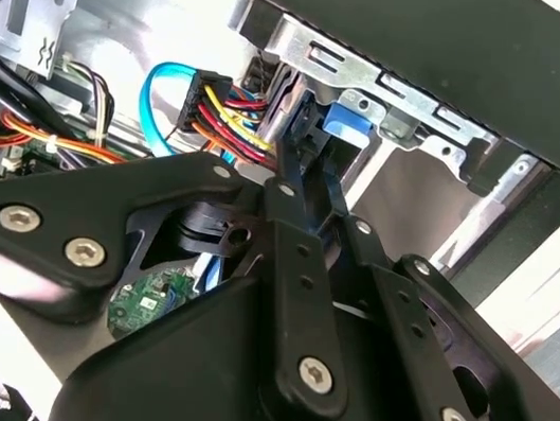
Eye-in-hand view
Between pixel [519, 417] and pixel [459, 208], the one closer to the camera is pixel [519, 417].
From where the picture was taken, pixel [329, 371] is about seven centimetres away.
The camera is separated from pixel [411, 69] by twelve centimetres.
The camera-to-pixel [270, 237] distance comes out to ten centimetres.
